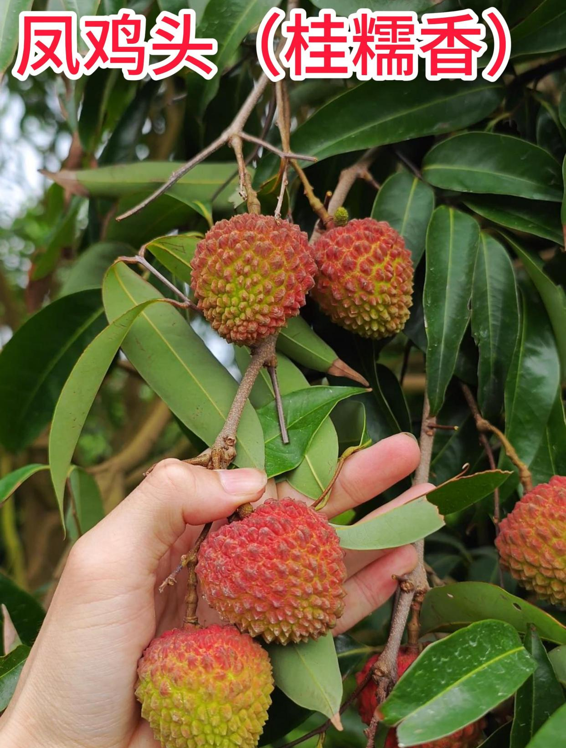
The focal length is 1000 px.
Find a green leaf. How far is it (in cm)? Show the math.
Position in the image: (389, 116)
Opposite edges: (261, 161), (501, 89)
Size in pixels = sqrt((501 - 261)**2 + (161 - 89)**2) = 251 px
True size ~ 7.8 cm
Distance from the camera = focal length * true size / size in pixels = 1000 * 7.8 / 251 = 31.1 cm
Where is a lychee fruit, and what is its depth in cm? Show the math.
Position in the image: (275, 573)
Opposite edges: (199, 552), (343, 591)
Size in pixels = sqrt((343 - 199)**2 + (591 - 552)**2) = 149 px
True size ~ 3.5 cm
Distance from the camera = focal length * true size / size in pixels = 1000 * 3.5 / 149 = 23.5 cm
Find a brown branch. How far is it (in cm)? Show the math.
Position in the image: (502, 439)
Opposite edges: (460, 382), (529, 490)
Size in pixels = sqrt((529 - 460)**2 + (490 - 382)**2) = 128 px
True size ~ 3.7 cm
Distance from the camera = focal length * true size / size in pixels = 1000 * 3.7 / 128 = 28.9 cm
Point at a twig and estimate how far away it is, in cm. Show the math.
Position in the image: (209, 148)
Opposite edges: (116, 220), (269, 81)
Size in pixels = sqrt((269 - 116)**2 + (220 - 81)**2) = 207 px
True size ~ 5.9 cm
Distance from the camera = focal length * true size / size in pixels = 1000 * 5.9 / 207 = 28.5 cm
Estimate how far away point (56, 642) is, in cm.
26.1
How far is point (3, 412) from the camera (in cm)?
32.6
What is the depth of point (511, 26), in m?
0.312
